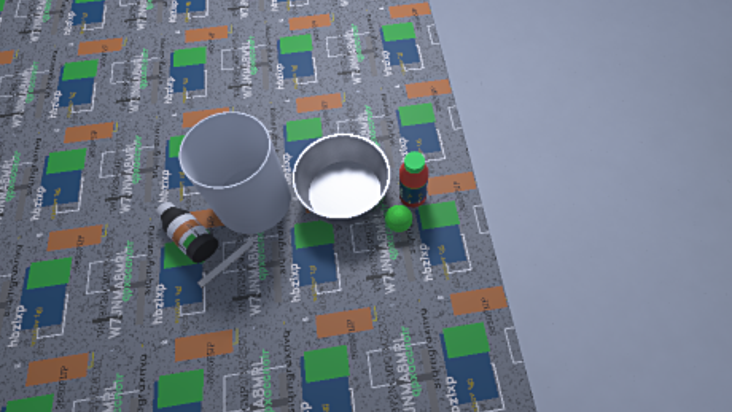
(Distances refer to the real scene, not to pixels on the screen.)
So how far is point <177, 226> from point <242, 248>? 4 in
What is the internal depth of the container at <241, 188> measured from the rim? 6 in
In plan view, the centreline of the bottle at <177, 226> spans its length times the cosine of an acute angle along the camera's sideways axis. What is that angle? 44°
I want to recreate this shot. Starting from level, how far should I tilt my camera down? 64°
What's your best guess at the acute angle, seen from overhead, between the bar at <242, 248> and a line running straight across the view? 44°
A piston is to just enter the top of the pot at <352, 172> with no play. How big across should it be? 6 in
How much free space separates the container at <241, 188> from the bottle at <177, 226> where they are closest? 1 in
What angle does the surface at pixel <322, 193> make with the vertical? 90°
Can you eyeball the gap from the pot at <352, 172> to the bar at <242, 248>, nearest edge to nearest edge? 4 in
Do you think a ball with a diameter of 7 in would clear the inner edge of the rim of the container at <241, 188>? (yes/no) no
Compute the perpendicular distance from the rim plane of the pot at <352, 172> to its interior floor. 2 in
